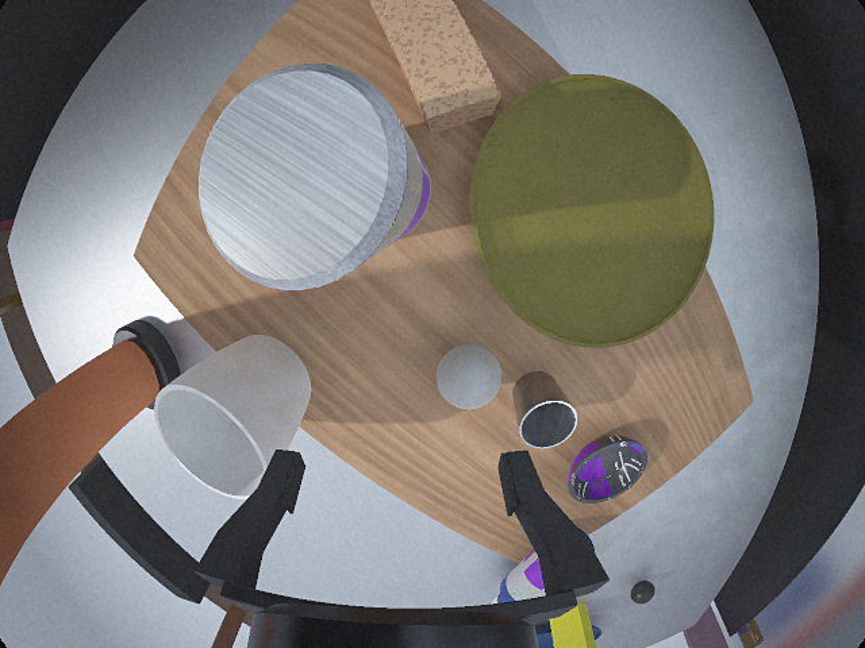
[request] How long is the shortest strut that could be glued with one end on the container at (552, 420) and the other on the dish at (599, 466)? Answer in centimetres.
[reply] 4.9
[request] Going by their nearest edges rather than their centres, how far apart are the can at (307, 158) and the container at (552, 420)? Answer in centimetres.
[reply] 12.2
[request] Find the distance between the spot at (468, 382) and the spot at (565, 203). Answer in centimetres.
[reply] 12.3
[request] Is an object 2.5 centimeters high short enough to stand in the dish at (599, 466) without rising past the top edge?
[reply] nope
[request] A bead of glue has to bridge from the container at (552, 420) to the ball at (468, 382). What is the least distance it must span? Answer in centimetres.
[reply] 1.7
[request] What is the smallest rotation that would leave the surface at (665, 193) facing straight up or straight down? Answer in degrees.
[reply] 0
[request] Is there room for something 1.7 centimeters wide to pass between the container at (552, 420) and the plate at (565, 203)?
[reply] yep
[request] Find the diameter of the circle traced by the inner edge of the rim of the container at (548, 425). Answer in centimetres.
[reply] 3.5
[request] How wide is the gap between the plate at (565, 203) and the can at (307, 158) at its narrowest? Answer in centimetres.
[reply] 2.2
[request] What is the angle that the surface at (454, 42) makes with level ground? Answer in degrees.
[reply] 0
